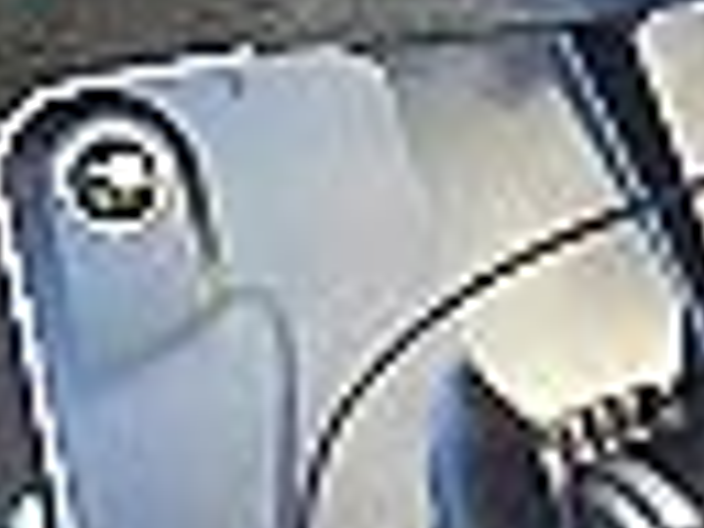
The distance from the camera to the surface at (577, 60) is 26.3 in.
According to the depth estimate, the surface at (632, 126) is 25.6 in from the camera.
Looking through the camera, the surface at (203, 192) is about 19.0 in away.
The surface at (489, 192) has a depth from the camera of 23.6 in.
